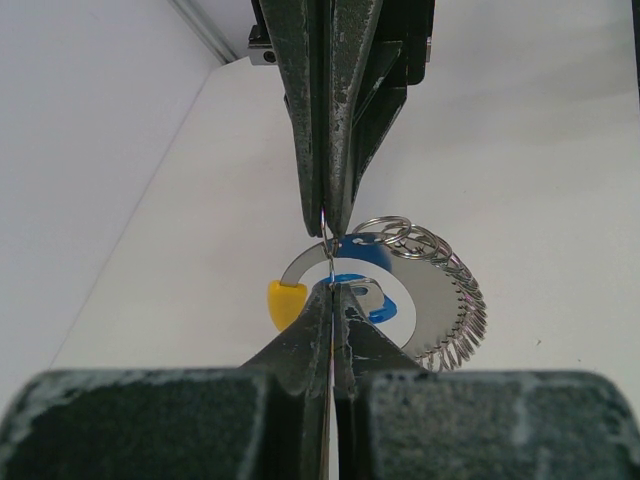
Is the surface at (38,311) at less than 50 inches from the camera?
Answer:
yep
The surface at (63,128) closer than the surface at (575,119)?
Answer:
nope
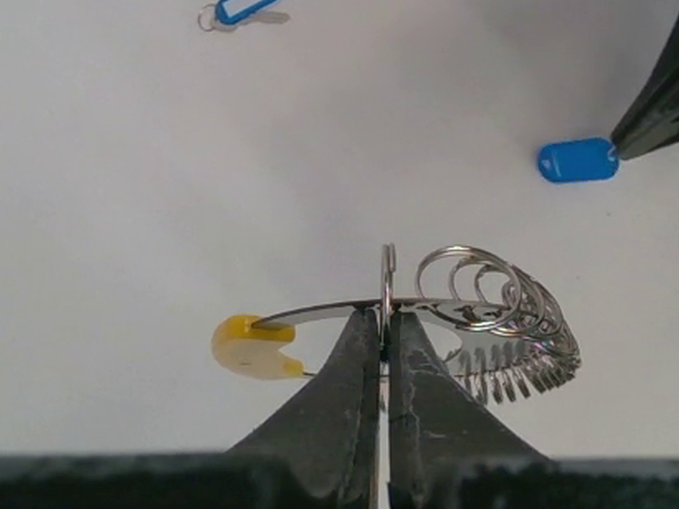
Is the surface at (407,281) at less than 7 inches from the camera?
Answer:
nope
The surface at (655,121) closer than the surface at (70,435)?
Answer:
yep
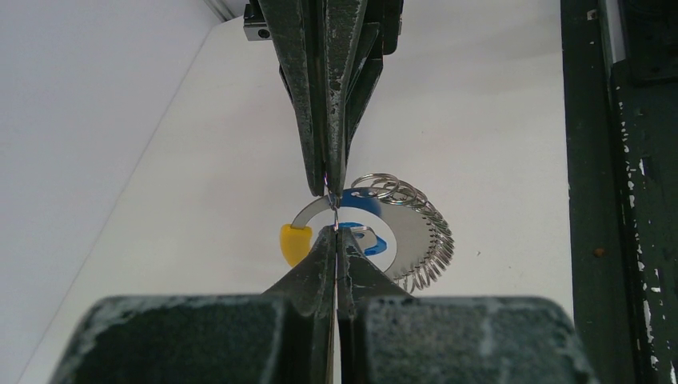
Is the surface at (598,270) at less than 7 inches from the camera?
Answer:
nope
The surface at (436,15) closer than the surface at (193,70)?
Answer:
yep
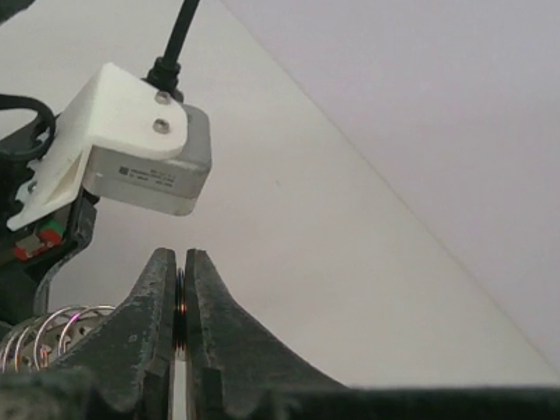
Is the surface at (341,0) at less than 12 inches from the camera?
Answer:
nope
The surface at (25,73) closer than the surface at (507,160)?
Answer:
yep
